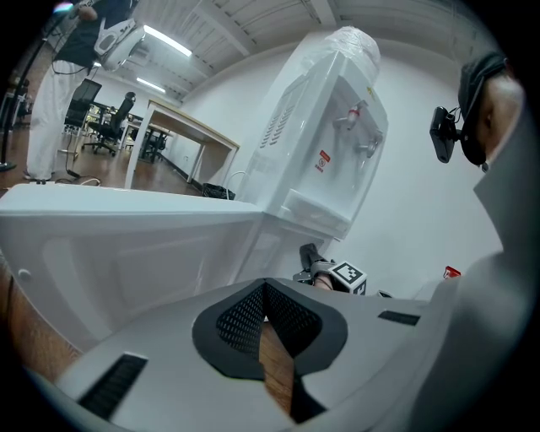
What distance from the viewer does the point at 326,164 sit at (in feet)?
0.892

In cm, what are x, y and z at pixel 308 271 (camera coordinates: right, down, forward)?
(9.8, 14.3, 29.2)

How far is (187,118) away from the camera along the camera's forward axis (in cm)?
75.3

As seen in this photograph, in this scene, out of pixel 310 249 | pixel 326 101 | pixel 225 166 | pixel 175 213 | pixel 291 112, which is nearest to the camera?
pixel 175 213

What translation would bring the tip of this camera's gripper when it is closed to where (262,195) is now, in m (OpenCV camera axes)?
(-0.019, -0.088, 0.132)

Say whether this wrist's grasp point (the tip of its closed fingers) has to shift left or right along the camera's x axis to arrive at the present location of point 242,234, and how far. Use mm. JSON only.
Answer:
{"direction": "left", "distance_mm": 52}

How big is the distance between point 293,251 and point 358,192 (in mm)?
266

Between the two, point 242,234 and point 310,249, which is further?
point 310,249

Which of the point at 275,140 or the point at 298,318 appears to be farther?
the point at 275,140

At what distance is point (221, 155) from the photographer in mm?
1310

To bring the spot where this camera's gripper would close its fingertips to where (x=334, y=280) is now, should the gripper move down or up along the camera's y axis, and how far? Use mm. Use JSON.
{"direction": "down", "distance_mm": 84}

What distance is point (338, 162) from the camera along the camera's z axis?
0.926 ft

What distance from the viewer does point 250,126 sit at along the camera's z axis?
3.844 ft

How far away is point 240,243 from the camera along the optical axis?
8.65 inches

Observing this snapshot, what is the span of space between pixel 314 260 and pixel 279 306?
271 mm

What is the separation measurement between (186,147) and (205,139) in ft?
4.062

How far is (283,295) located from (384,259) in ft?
3.189

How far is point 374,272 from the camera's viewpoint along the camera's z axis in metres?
0.667

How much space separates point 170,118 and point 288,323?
132.4 cm

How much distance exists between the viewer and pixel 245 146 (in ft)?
3.792

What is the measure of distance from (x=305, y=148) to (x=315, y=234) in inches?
10.16

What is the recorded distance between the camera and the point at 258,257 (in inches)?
10.64

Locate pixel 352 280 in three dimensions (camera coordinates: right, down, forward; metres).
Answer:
(0.166, 0.133, 0.210)

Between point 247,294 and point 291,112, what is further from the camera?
point 291,112

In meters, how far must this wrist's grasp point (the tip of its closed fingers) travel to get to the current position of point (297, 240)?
0.243

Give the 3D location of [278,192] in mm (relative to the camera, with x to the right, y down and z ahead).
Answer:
(16, -37, 221)

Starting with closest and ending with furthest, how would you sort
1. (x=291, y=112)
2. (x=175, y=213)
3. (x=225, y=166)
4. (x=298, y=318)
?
(x=298, y=318) < (x=175, y=213) < (x=291, y=112) < (x=225, y=166)
